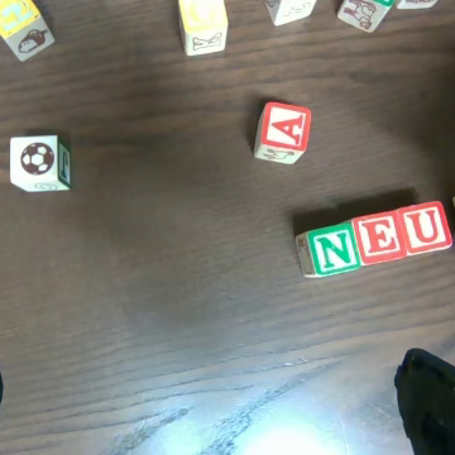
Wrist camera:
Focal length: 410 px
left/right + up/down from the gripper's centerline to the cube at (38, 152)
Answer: Left 9.8 cm and up 0.1 cm
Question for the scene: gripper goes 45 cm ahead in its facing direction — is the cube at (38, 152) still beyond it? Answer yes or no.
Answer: No
